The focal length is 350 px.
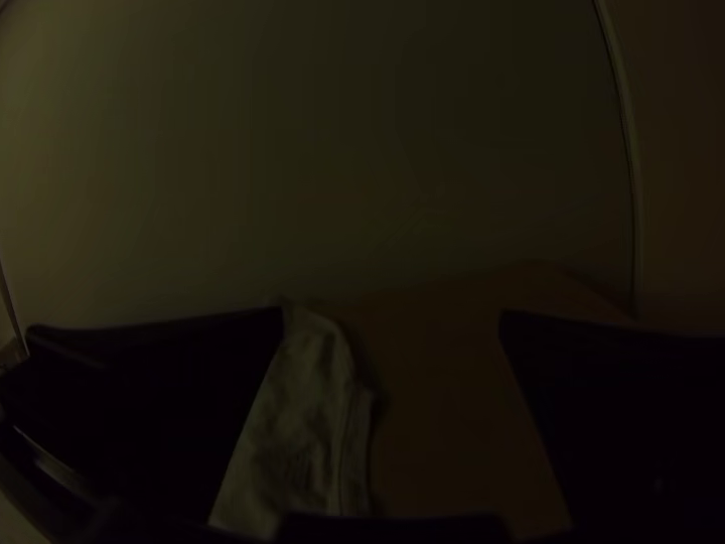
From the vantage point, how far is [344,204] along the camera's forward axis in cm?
56.1

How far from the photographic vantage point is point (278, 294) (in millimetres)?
614

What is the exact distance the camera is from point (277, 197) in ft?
1.84

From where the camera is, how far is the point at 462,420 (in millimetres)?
257

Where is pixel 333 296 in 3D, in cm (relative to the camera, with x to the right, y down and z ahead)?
(-5.0, 4.4, 60.9)

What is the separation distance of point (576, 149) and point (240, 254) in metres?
0.65

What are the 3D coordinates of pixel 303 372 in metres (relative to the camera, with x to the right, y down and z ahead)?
(-0.068, 0.116, 0.384)

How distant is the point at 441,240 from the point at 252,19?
20.48 inches

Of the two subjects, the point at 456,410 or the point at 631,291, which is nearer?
the point at 456,410

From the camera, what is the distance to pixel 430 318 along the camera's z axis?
444 mm

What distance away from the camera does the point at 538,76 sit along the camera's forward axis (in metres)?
0.48

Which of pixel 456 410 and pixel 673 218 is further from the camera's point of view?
pixel 673 218

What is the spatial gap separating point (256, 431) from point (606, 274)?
686 mm

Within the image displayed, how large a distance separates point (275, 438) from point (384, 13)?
0.62m

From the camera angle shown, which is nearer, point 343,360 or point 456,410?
point 456,410

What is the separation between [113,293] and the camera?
64.0 centimetres

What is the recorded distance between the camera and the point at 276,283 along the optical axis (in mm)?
607
